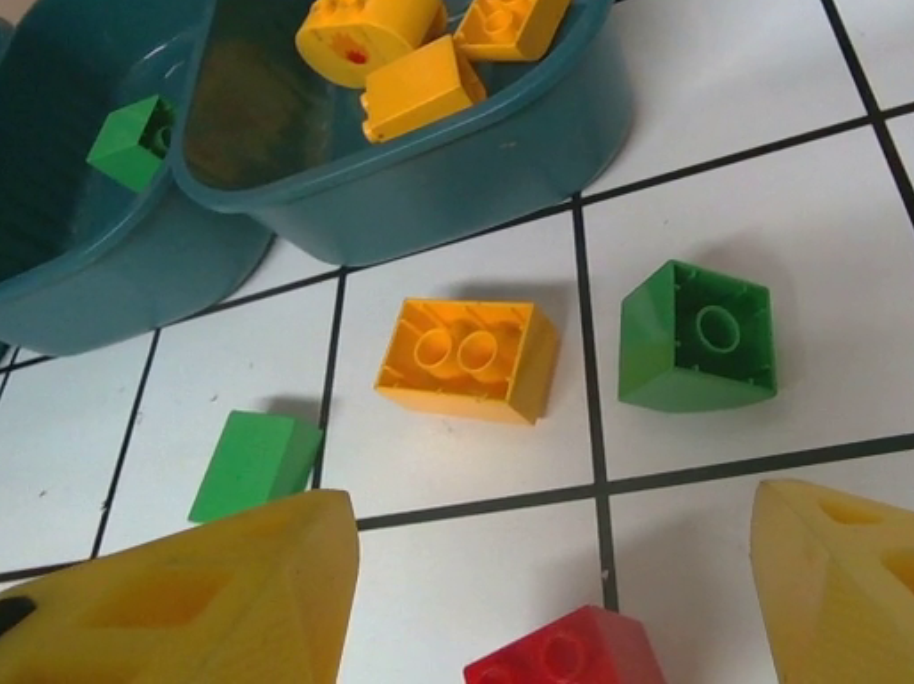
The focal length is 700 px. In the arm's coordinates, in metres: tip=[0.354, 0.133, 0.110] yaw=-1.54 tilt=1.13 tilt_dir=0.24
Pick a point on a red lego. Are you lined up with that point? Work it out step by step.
Red lego: at (561, 652)
Spot straight below the gripper: (715, 627)
Gap right in the image: about -0.024 m
Gap up in the image: about -0.008 m
Image right, in the arm's axes = (cos(yaw), sin(yaw)) = (cos(-1.54), sin(-1.54)) = (0.031, -1.000)
Image up, in the arm's axes = (-sin(yaw), cos(yaw)) = (1.000, 0.031)
Move = gap right * image right + gap up * image up = -0.024 * (0.031, -1.000) + (-0.008) * (1.000, 0.031) = (-0.009, 0.024) m
New position = tip + move = (0.354, 0.133) + (-0.009, 0.024) = (0.345, 0.157) m
Distance to move = sqrt((-0.009)^2 + 0.024^2) = 0.026 m
Lined up (within 0.02 m)? 0.026 >= 0.02, so no
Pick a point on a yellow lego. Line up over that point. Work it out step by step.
Yellow lego: at (466, 354)
Spot straight below the gripper: (715, 627)
Gap right in the image: about -0.058 m
Gap up in the image: about 0.075 m
Image right, in the arm's axes = (cos(yaw), sin(yaw)) = (cos(-1.54), sin(-1.54)) = (0.031, -1.000)
Image up, in the arm's axes = (-sin(yaw), cos(yaw)) = (1.000, 0.031)
Move = gap right * image right + gap up * image up = -0.058 * (0.031, -1.000) + 0.075 * (1.000, 0.031) = (0.073, 0.060) m
New position = tip + move = (0.354, 0.133) + (0.073, 0.060) = (0.427, 0.193) m
Distance to move = sqrt(0.073^2 + 0.060^2) = 0.094 m
Already lined up (within 0.02 m)? 0.094 >= 0.02, so no
